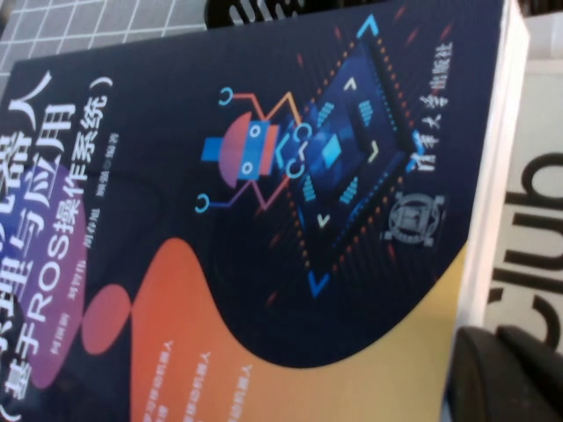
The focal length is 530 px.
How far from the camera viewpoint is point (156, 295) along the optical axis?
16.8 centimetres

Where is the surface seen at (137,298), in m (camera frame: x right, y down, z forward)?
(-0.046, 0.024, 0.172)

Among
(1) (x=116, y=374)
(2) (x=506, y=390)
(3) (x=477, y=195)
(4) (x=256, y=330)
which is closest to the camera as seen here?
(2) (x=506, y=390)

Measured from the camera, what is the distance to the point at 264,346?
0.472 feet

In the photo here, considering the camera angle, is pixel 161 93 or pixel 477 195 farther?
pixel 161 93

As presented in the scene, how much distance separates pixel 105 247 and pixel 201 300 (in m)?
0.048

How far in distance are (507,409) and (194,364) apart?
0.095 meters

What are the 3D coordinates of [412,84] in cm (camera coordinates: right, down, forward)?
(3.4, -3.5, 13.7)

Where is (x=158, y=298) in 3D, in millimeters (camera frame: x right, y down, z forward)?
(-38, 24, 167)

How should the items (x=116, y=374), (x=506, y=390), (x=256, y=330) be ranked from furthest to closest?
(x=116, y=374), (x=256, y=330), (x=506, y=390)

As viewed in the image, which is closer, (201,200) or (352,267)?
(352,267)

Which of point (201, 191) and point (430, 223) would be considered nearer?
point (430, 223)

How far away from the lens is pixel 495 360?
97 mm

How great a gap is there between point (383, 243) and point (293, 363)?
0.128ft

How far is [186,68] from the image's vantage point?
18.1cm

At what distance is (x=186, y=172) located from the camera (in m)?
0.172

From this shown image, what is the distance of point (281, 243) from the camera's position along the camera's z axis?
0.485ft

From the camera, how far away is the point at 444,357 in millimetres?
119

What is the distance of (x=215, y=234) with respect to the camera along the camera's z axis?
0.161m

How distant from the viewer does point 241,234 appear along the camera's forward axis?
155 mm

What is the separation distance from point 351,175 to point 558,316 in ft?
0.575

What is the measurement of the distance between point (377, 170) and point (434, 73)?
28mm

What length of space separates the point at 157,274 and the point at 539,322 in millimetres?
193
